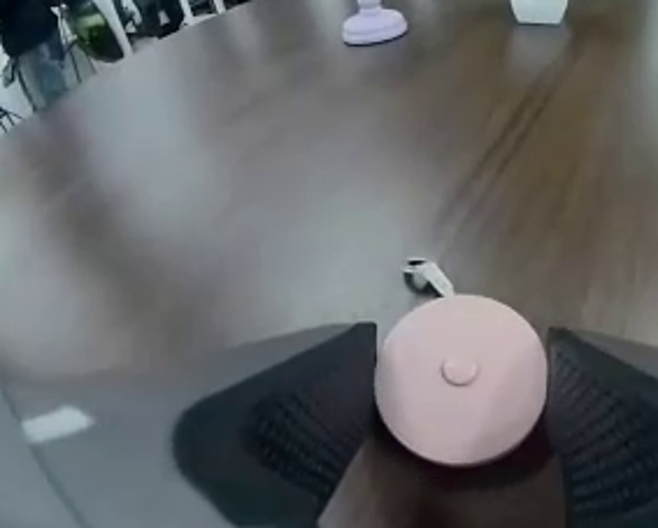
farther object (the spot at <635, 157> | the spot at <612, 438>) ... the spot at <635, 157>
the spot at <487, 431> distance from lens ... 91 mm
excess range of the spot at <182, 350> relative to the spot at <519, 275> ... 34 mm
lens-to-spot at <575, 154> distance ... 146 mm
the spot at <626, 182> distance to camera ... 124 mm
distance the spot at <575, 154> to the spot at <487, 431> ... 146 mm
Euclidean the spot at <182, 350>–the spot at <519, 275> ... 140 mm
